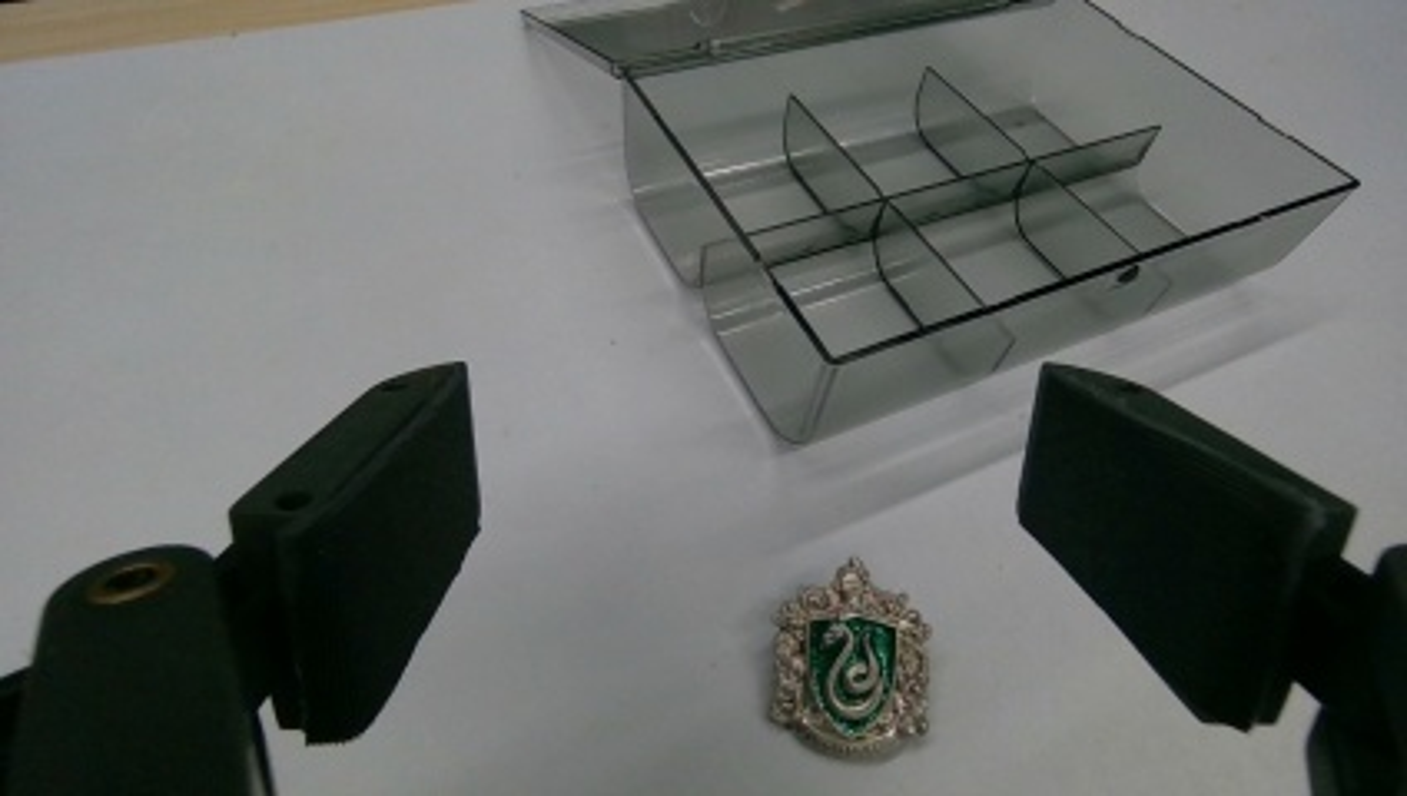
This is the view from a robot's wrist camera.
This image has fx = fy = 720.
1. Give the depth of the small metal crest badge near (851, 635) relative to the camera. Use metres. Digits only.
0.151
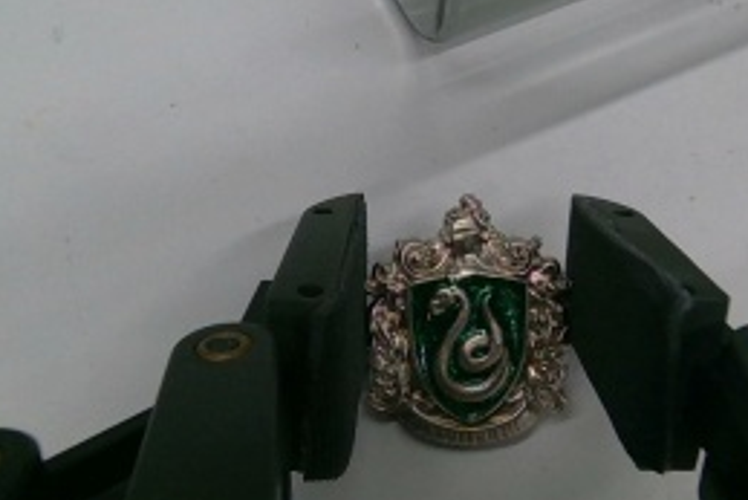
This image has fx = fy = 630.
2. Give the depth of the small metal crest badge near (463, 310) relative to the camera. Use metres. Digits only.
0.090
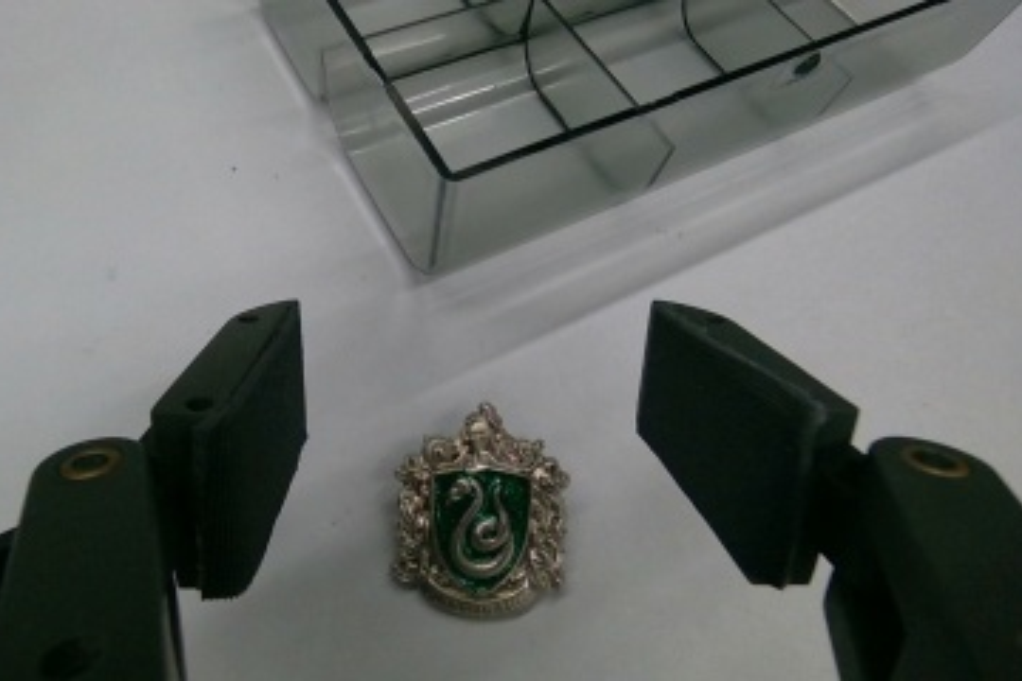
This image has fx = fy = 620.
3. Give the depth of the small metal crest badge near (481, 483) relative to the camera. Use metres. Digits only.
0.117
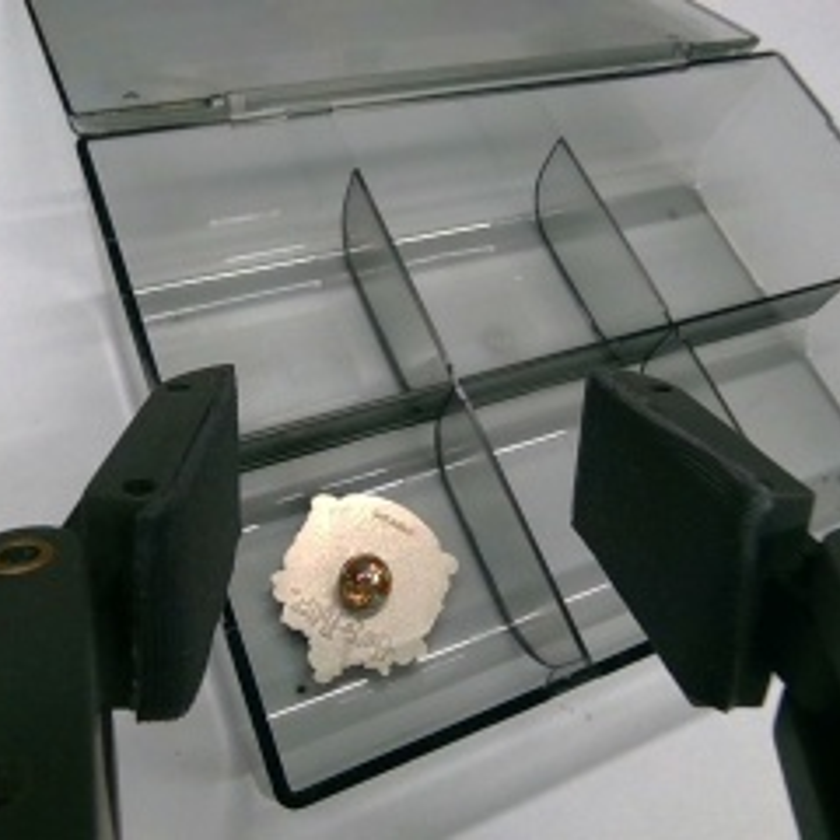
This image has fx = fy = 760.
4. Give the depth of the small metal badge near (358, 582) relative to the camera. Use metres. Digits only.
0.153
